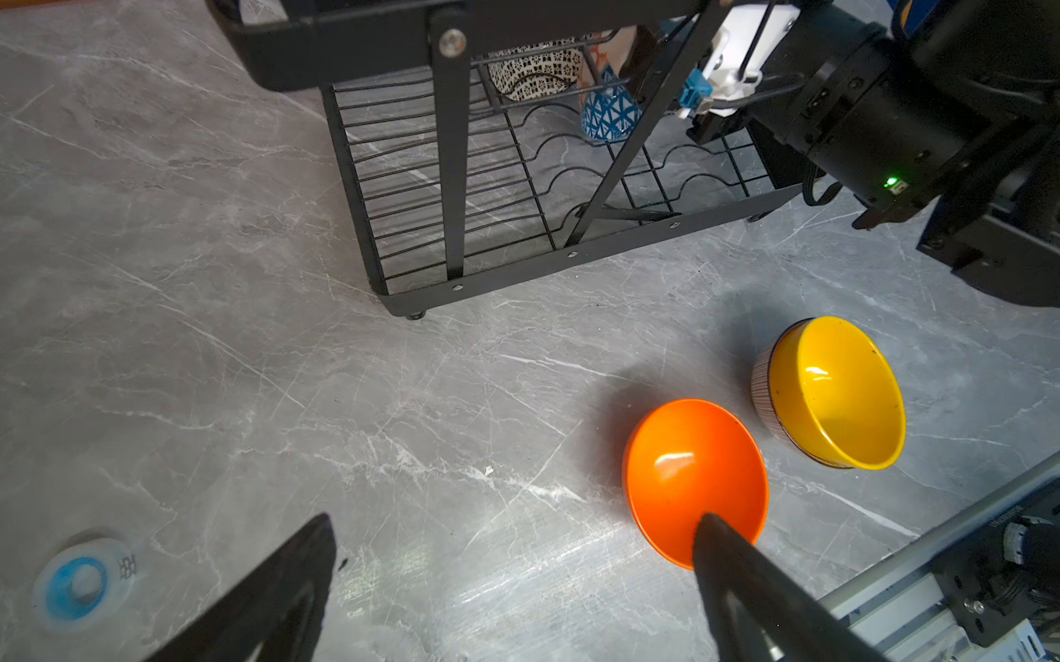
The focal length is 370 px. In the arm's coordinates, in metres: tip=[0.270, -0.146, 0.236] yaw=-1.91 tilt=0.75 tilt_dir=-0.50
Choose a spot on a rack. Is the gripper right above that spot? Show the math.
Rack: pixel (487, 198)
Spot straight below the gripper: (479, 464)
Error right in the image ≈ 0.001 m
Error up in the image ≈ 0.228 m
Image right, in the arm's axes = (cos(yaw), sin(yaw)) = (cos(-1.91), sin(-1.91)) = (-0.333, -0.943)
Image up, in the arm's axes = (-sin(yaw), cos(yaw)) = (0.943, -0.333)
Move = error right · image right + error up · image up = 0.001 · (-0.333, -0.943) + 0.228 · (0.943, -0.333) = (0.215, -0.077) m
New position = tip + move = (0.270, -0.146) + (0.215, -0.077) = (0.485, -0.223) m
Length of the move = √(0.215² + (-0.077)²) = 0.228 m
Lined up (within 0.02 m)? 0.228 ≥ 0.02, so no
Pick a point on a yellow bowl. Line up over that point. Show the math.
Yellow bowl: pixel (833, 384)
Spot straight below the gripper: (479, 464)
Error right in the image ≈ 0.308 m
Error up in the image ≈ 0.061 m
Image right, in the arm's axes = (cos(yaw), sin(yaw)) = (cos(-1.91), sin(-1.91)) = (-0.333, -0.943)
Image up, in the arm's axes = (-sin(yaw), cos(yaw)) = (0.943, -0.333)
Move = error right · image right + error up · image up = 0.308 · (-0.333, -0.943) + 0.061 · (0.943, -0.333) = (-0.045, -0.311) m
New position = tip + move = (0.270, -0.146) + (-0.045, -0.311) = (0.225, -0.457) m
Length of the move = √((-0.045)² + (-0.311)²) = 0.314 m
Lined up before moving (within 0.02 m)? 0.314 ≥ 0.02, so no
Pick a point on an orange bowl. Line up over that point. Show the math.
Orange bowl: pixel (693, 467)
Spot straight below the gripper: (479, 464)
Error right in the image ≈ 0.178 m
Error up in the image ≈ -0.003 m
Image right, in the arm's axes = (cos(yaw), sin(yaw)) = (cos(-1.91), sin(-1.91)) = (-0.333, -0.943)
Image up, in the arm's axes = (-sin(yaw), cos(yaw)) = (0.943, -0.333)
Move = error right · image right + error up · image up = 0.178 · (-0.333, -0.943) + (-0.003) · (0.943, -0.333) = (-0.062, -0.167) m
New position = tip + move = (0.270, -0.146) + (-0.062, -0.167) = (0.208, -0.313) m
Length of the move = √((-0.062)² + (-0.167)²) = 0.178 m
Lined up before moving (within 0.02 m)? 0.178 ≥ 0.02, so no
